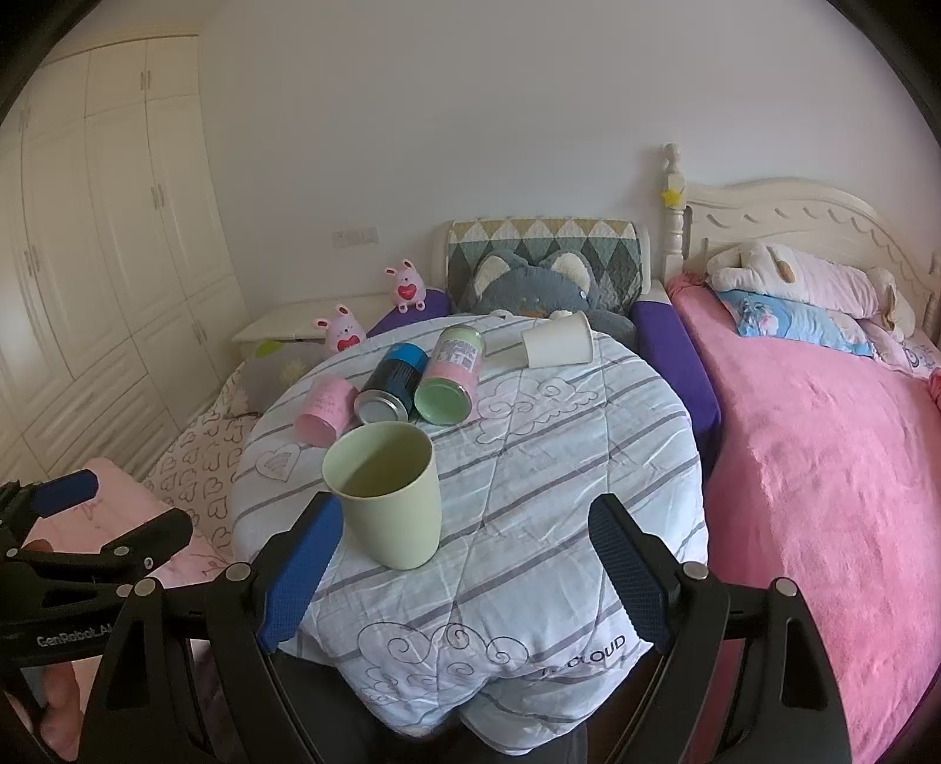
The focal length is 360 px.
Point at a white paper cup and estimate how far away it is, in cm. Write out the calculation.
Position in the image: (560, 341)
Endpoints: (526, 349), (591, 335)
Span in the image = sqrt((591 - 526)^2 + (349 - 335)^2) = 66 px
True span: about 8.7 cm
Depth = focal length * true span / span in the image = 360 * 8.7 / 66 = 47.5 cm
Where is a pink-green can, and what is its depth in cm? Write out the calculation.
Position in the image: (446, 394)
Endpoints: (426, 368), (477, 381)
Span in the image = sqrt((477 - 426)^2 + (381 - 368)^2) = 53 px
True span: about 5.9 cm
Depth = focal length * true span / span in the image = 360 * 5.9 / 53 = 40.1 cm
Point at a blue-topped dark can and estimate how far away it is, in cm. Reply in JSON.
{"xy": [387, 399], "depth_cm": 38.4}
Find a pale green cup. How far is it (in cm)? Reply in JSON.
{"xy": [380, 471], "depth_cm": 27.6}
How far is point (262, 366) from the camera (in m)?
1.27
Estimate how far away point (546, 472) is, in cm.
33.3
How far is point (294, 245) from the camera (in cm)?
158.0
